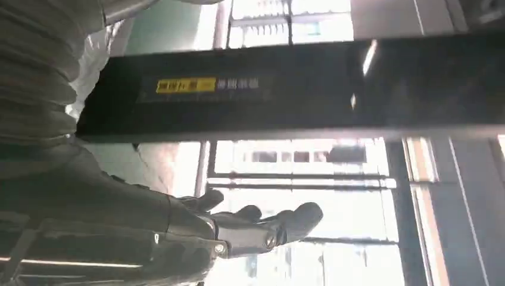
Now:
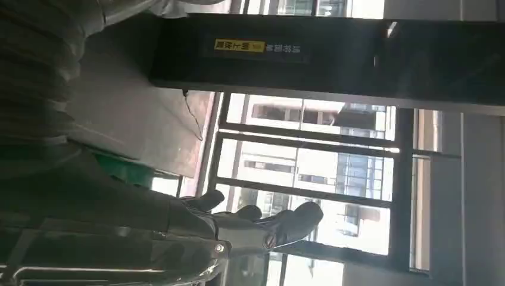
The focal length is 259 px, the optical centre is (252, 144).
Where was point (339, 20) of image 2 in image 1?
[303, 45]
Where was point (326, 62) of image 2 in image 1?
[292, 95]
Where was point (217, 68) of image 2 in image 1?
[159, 114]
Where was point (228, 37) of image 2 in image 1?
[172, 77]
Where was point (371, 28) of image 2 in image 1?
[342, 51]
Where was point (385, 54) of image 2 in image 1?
[362, 78]
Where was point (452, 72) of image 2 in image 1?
[449, 91]
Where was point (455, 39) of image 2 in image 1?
[442, 53]
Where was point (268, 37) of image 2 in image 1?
[219, 72]
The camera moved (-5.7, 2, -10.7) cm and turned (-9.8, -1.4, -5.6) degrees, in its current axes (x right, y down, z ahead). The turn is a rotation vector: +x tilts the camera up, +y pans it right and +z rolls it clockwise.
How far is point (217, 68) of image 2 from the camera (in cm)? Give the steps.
Same point in image 1: (159, 114)
Lens distortion: small
With the camera's turn undone = (159, 114) rotated by (9.8, 1.4, 5.6) degrees = (168, 59)
Disparity in x = 168 - 217 = -49 px
Pixels from centre = 168 - 252 = -84 px
Depth = (focal length * move right - pixels from centre * move ahead) / disparity = (259 * (-5.7) - (-84) * (-10.7)) / (-49) = (-1476.3 - 898.8) / (-49) = -2375.1 / (-49) = 48.5 cm
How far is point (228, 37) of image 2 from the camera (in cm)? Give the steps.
Same point in image 1: (172, 77)
Lens distortion: small
With the camera's turn undone = (172, 77) rotated by (9.8, 1.4, 5.6) degrees = (184, 20)
Disparity in x = 184 - 228 = -44 px
Pixels from centre = 184 - 252 = -68 px
Depth = (focal length * move right - pixels from centre * move ahead) / disparity = (259 * (-5.7) - (-68) * (-10.7)) / (-44) = (-1476.3 - 727.6) / (-44) = -2203.9 / (-44) = 50.1 cm
